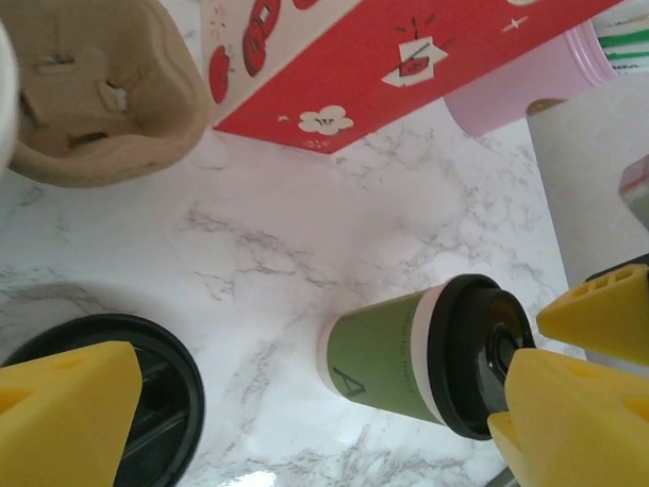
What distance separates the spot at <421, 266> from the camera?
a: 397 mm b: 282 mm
a
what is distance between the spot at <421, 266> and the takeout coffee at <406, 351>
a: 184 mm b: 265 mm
a
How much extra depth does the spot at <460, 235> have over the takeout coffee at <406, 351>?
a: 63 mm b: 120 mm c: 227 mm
c
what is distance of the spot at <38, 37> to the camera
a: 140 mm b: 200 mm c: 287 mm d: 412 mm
b
